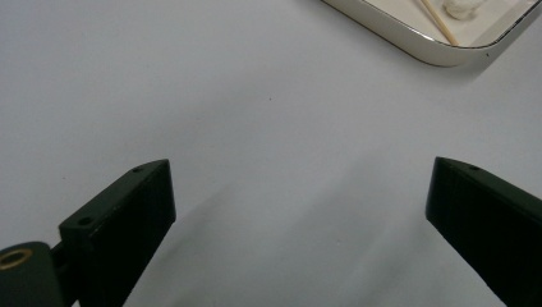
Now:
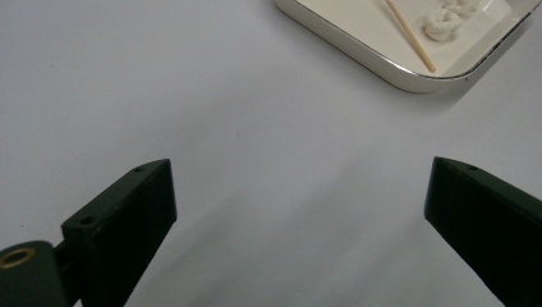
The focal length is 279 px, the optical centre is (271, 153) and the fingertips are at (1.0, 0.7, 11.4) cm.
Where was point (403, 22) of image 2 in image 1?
[425, 2]
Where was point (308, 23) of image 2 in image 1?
[334, 0]
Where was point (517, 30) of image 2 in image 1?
[536, 8]
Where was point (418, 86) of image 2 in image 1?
[442, 58]
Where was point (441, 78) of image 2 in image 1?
[466, 48]
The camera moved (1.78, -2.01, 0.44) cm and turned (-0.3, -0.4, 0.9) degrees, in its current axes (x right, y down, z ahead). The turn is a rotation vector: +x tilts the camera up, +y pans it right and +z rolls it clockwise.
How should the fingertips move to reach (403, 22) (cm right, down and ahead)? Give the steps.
Match in image 1: (425, 2)
Lens distortion: small
Without the rotation = (425, 2) rotated by (0.3, 0.4, -0.9) degrees = (426, -3)
Disparity in y = -3 - 22 = -25 px
Pixels from centre = -3 - 153 = -156 px
Depth = (focal length * move down - pixels from centre * move ahead) / disparity = (279 * (-2.01) - (-156) * 0.44) / (-25) = (-560.79 - (-68.64)) / (-25) = -492.15 / (-25) = 19.7 cm
Right of the camera ≈ 9.4 cm
Down from the camera ≈ -9.4 cm
From the fingertips = (right, down, depth) - fingertips = (9.4, -9.4, 19.7) - (1.0, 0.7, 11.4) = (8.4, -10.1, 8.3) cm
Is that point where the fingertips would close? no
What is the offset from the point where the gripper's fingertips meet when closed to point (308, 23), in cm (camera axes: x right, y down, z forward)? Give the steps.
Match in image 1: (334, 0)
Lens distortion: small
Without the rotation = (334, 0) rotated by (0.3, 0.4, -0.9) degrees = (334, -3)
Disparity in x = 334 - 308 = 26 px
Pixels from centre = 334 - 271 = 63 px
Depth = (focal length * move right - pixels from centre * move ahead) / disparity = (279 * 1.78 - 63 * 0.44) / 26 = (496.62 - 27.72) / 26 = 468.9 / 26 = 18.0 cm
Right of the camera = (x - centre x) * depth / focal length = (308 - 271) * 18.0 / 279 = 2.4 cm
Down from the camera = (y - centre y) * depth / focal length = (23 - 153) * 18.0 / 279 = -8.4 cm
From the fingertips = (right, down, depth) - fingertips = (2.4, -8.4, 18.0) - (1.0, 0.7, 11.4) = (1.4, -9.1, 6.6) cm
Is that point where the fingertips would close? no
